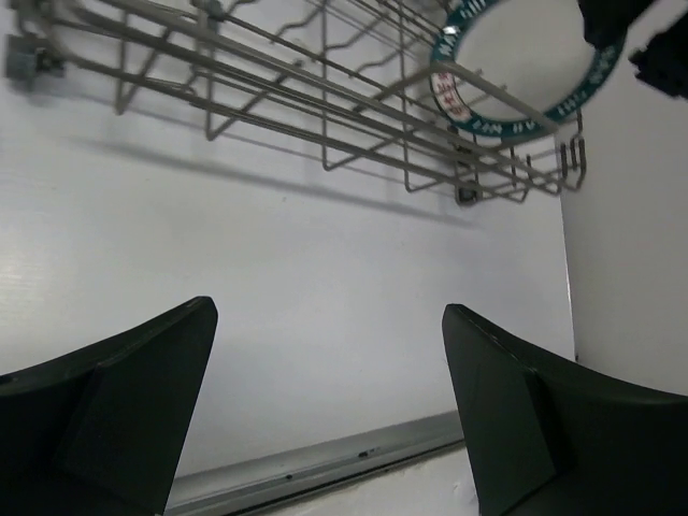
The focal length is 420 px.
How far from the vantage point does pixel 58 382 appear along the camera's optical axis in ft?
0.239

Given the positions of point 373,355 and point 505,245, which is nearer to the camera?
point 373,355

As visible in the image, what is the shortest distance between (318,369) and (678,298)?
63.1cm

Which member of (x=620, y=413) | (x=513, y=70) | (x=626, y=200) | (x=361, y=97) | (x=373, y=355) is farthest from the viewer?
(x=626, y=200)

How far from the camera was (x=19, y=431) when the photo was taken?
0.203 feet

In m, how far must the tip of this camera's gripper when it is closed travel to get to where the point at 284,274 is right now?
0.236

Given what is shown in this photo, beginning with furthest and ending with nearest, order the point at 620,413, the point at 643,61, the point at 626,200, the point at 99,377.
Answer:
1. the point at 626,200
2. the point at 643,61
3. the point at 99,377
4. the point at 620,413

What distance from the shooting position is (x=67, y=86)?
0.289 m

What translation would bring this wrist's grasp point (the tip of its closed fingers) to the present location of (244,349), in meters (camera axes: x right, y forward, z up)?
(-0.076, 0.198, -0.056)

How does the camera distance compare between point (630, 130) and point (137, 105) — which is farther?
point (630, 130)

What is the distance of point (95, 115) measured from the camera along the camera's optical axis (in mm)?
299

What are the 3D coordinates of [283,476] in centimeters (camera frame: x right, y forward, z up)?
(-5.1, 35.5, -18.2)

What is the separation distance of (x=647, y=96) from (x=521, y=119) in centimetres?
46.8

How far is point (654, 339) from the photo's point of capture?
695 mm

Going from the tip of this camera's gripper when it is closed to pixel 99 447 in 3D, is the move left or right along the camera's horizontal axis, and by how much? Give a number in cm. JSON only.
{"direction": "left", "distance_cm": 4.2}

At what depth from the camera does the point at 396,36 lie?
0.505 m

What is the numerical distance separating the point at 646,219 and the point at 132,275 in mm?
794

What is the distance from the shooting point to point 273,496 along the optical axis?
1.133ft

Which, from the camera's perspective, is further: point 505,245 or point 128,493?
point 505,245

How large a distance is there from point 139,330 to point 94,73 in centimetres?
27.7

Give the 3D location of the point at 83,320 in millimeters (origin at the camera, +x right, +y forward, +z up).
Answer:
(-174, 279, -39)

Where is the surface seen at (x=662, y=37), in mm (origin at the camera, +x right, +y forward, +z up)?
(228, 299, 161)

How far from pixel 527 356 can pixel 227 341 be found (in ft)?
0.933

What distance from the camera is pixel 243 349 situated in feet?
1.138

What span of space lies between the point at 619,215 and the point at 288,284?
26.20 inches

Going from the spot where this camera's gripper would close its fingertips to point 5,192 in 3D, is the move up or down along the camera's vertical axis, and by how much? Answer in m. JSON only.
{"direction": "up", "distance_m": 0.060}

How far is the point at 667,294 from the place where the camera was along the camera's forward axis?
68.6 cm
